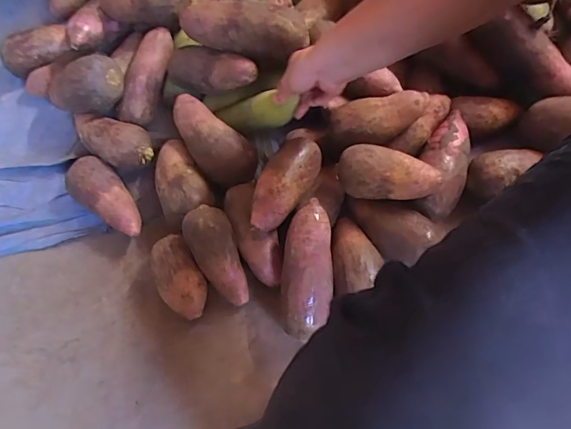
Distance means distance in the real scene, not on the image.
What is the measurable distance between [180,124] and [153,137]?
0.364ft

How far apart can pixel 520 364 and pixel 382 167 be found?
1.455 ft

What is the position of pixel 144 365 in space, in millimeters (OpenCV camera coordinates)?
(-200, 212, 627)

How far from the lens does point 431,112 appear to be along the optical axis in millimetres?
669

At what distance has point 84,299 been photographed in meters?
0.682

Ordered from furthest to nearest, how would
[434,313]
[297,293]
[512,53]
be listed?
[512,53]
[297,293]
[434,313]

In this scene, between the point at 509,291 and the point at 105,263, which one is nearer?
the point at 509,291

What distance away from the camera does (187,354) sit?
0.628 m

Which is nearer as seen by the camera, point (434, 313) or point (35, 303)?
point (434, 313)

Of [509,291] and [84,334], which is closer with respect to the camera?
[509,291]

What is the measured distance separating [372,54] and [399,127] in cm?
20.0

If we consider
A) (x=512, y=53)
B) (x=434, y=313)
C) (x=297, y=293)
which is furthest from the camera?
(x=512, y=53)

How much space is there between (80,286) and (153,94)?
0.334 metres

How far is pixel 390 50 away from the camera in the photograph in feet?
1.455

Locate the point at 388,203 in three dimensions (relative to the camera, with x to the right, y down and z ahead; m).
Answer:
(0.145, -0.016, 0.626)

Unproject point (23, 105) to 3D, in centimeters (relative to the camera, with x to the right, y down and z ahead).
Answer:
(-48.0, -20.1, 81.7)

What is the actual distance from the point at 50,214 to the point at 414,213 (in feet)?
1.884

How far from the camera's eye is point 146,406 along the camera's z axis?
60.7 centimetres

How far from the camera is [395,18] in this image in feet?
1.337

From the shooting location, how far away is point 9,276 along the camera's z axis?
0.704m

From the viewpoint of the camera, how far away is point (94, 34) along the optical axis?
757 mm

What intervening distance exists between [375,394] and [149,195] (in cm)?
62.0

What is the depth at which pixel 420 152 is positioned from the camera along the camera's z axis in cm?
67.9
